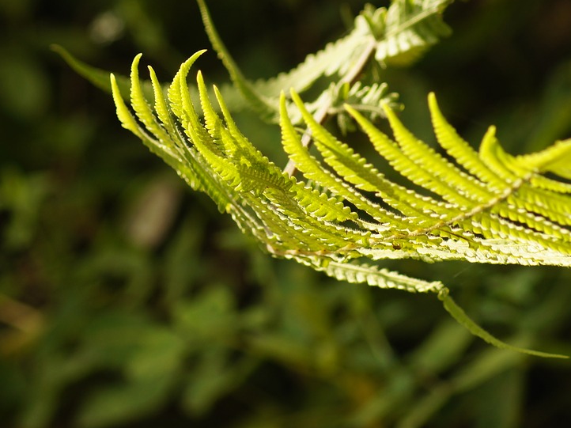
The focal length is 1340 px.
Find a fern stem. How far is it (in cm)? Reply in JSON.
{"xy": [330, 100], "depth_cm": 28.5}
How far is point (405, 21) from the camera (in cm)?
29.4
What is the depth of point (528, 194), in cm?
23.1
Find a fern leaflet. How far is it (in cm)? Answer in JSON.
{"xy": [391, 202], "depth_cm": 24.5}
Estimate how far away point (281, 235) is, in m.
0.26
